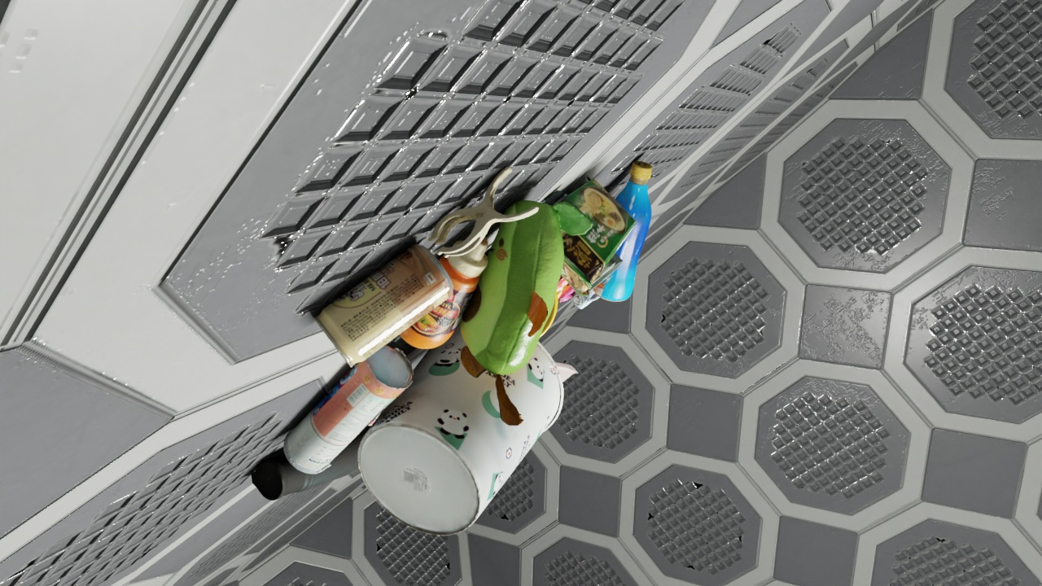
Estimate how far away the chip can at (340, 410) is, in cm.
97.0
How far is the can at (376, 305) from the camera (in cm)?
66.9
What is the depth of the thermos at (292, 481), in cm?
117.1
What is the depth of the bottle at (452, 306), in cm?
79.8
